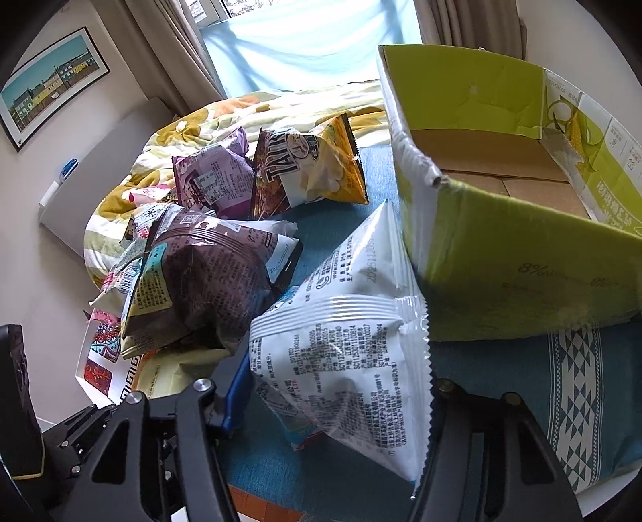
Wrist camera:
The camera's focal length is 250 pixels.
At which pixel can you see the purple bag, and how far away, in centimeters? (212, 180), 24 centimetres
the depth at the dark brown bag located at (208, 289)? Roughly is fine. about 12 centimetres
At which pixel can you see a white printed bag, and how far away, in centimeters? (344, 354), 7 centimetres
Let me know the depth of the green cardboard box located at (501, 249). Roughly is fine. about 5 centimetres
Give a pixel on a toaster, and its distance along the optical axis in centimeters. not in view
